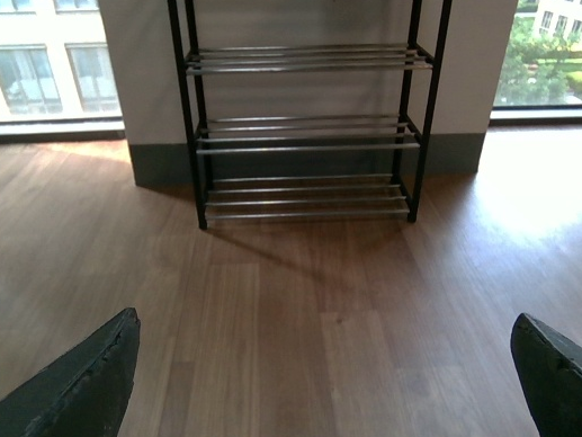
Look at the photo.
farther from viewpoint the point at column 148, row 264 vs the point at column 179, row 216:
point at column 179, row 216
range to the point at column 266, row 195 (metres):
1.149
farther from lens, the point at column 401, row 232 or the point at column 548, row 306:
point at column 401, row 232
the point at column 108, row 3 distance from lens (metres):
0.996
the point at column 69, row 259 distance to camera (metres):
0.912
